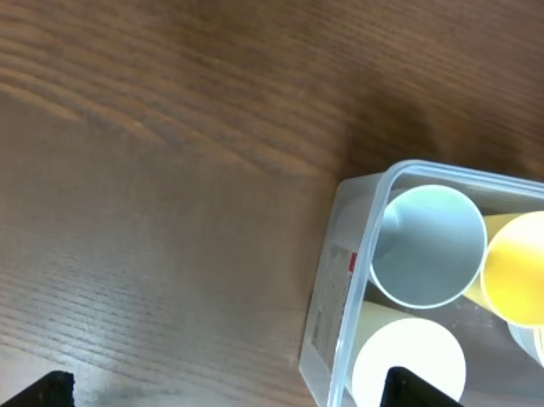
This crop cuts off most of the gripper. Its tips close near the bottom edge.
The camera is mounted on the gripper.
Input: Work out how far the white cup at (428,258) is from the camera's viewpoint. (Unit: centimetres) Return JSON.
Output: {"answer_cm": 31.4}
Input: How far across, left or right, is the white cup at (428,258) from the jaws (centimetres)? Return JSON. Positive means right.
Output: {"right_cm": 14.8}
